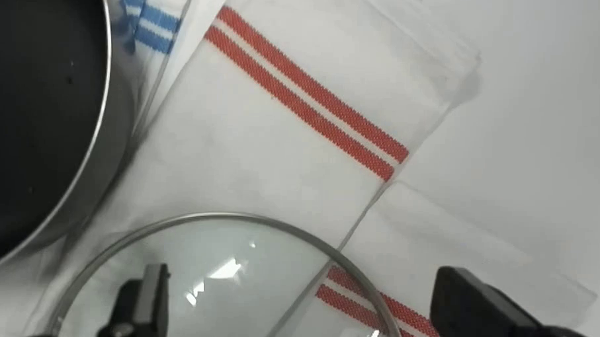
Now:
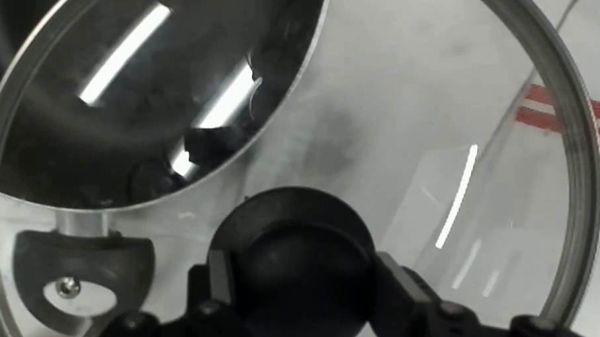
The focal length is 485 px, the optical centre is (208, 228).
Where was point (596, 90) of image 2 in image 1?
[384, 285]
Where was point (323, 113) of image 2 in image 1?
[139, 245]
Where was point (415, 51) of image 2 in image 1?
[230, 209]
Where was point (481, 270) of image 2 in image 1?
out of view
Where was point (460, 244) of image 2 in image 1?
out of view
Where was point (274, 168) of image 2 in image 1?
[84, 287]
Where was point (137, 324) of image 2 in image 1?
on the gripper
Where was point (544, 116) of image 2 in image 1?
[338, 298]
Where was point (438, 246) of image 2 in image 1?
out of view
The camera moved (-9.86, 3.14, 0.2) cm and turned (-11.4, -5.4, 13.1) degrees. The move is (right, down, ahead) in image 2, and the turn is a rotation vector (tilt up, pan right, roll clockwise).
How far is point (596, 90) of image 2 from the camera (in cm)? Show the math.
In image 1: (384, 285)
Lens distortion: small
With the camera's turn undone = (384, 285) rotated by (11.4, 5.4, -13.1) degrees = (436, 141)
Parallax in x = 436 − 596 = -160 px
Pixels from centre = 436 − 208 = 228 px
Depth = (focal length × move right − pixels from centre × move ahead) / parallax = (485 × (-9.86) − 228 × 0.2) / (-160) = (-4782.1 − 45.6) / (-160) = -4827.7 / (-160) = 30.2 cm
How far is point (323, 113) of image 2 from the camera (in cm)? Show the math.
In image 1: (139, 245)
Lens distortion: small
With the camera's turn undone = (139, 245) rotated by (11.4, 5.4, -13.1) degrees = (179, 159)
Parallax in x = 179 − 323 = -144 px
Pixels from centre = 179 − 208 = -29 px
Depth = (focal length × move right − pixels from centre × move ahead) / parallax = (485 × (-9.86) − (-29) × 0.2) / (-144) = (-4782.1 − (-5.8)) / (-144) = -4776.3 / (-144) = 33.2 cm
